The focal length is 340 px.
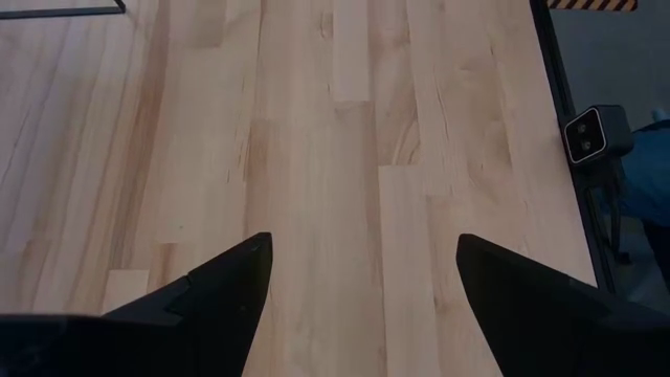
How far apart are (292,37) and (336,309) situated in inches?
12.69

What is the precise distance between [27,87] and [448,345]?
0.562 m

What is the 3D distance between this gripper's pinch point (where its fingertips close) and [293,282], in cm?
23.3

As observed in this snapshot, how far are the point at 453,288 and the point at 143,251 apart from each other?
30.9 centimetres

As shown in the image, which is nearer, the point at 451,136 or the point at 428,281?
the point at 428,281

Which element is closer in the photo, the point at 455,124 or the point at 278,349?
the point at 278,349

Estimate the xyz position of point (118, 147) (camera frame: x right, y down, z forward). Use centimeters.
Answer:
(-24.8, -5.1, 38.1)

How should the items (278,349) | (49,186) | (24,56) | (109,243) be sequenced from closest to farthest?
(278,349), (109,243), (49,186), (24,56)

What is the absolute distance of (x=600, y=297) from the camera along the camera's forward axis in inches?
2.53

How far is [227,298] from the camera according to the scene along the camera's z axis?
73 mm

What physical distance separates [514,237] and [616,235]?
0.089 meters

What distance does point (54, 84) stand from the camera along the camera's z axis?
0.414m

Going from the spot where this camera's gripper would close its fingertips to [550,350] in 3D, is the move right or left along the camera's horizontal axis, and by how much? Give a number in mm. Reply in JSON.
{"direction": "right", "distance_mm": 33}

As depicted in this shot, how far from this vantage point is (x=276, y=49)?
41.3 cm

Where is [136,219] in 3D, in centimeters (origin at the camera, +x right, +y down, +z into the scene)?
(-21.1, 2.9, 35.4)

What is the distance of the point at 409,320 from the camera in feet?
1.017

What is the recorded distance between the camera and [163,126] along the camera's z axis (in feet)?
1.270

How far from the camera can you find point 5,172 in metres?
0.379

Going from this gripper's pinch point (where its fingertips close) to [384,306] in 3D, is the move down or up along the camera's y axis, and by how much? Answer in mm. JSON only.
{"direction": "down", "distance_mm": 88}

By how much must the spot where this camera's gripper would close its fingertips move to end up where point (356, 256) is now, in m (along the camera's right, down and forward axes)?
(0.008, 0.044, 0.221)

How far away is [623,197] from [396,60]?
26.7 cm

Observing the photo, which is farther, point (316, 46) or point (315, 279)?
point (316, 46)

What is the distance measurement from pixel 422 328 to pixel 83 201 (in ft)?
1.229

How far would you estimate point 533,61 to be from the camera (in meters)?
0.390

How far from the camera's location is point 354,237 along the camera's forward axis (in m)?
0.337

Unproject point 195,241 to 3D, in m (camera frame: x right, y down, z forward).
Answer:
(-0.145, 0.050, 0.343)

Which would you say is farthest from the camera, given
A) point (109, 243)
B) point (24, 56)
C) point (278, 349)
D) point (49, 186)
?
point (24, 56)
